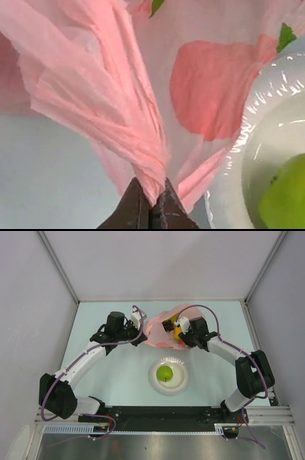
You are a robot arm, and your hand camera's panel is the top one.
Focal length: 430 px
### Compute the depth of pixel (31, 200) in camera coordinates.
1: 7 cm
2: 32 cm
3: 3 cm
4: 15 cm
2: 32 cm

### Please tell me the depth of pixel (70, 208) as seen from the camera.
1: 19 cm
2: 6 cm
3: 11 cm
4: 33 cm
4: 33 cm

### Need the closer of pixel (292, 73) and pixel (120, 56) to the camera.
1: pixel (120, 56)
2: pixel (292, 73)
1: pixel (120, 56)

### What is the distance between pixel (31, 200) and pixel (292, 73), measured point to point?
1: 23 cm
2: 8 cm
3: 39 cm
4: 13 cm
1: 23 cm

